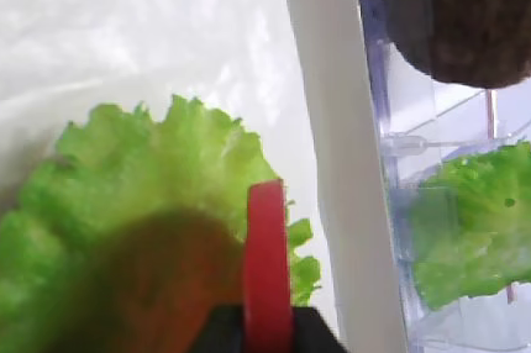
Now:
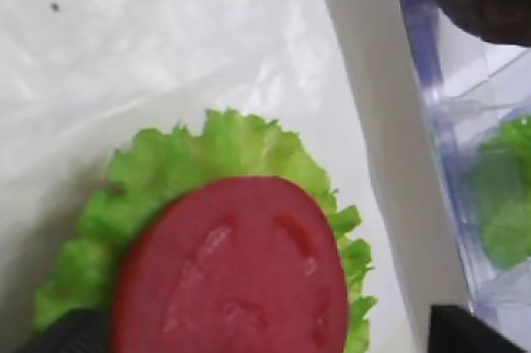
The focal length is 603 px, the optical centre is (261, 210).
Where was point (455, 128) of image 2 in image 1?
[398, 164]
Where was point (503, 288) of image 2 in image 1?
[430, 327]
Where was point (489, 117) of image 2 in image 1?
[433, 154]
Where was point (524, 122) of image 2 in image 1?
[464, 163]
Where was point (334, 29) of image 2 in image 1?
[296, 45]
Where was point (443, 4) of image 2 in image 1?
[397, 40]
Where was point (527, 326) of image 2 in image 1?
out of view
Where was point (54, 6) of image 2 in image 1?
out of view
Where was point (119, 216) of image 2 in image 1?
[66, 192]
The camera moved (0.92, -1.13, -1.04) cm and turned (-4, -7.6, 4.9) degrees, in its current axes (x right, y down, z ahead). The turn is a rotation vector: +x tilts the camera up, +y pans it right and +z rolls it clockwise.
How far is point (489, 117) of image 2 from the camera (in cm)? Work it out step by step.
Same point in image 1: (433, 154)
Lens distortion: small
Without the rotation = (433, 154) rotated by (4, 7.6, -4.9) degrees = (518, 88)
Disparity in x = 518 - 489 = 29 px
Pixels from centre = 518 - 261 = 257 px
Depth = (focal length * move right - pixels from centre * move ahead) / disparity = (603 * 0.92 - 257 * (-1.04)) / 29 = (554.76 - (-267.28)) / 29 = 822.04 / 29 = 28.3 cm
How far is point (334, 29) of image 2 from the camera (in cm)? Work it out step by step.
Same point in image 1: (296, 45)
Lens distortion: small
Without the rotation = (296, 45) rotated by (4, 7.6, -4.9) degrees = (362, -10)
Disparity in y = -10 - 29 = -39 px
Pixels from centre = -10 - 210 = -220 px
Depth = (focal length * move down - pixels from centre * move ahead) / disparity = (603 * (-1.13) - (-220) * (-1.04)) / (-39) = (-681.39 - 228.8) / (-39) = -910.19 / (-39) = 23.3 cm
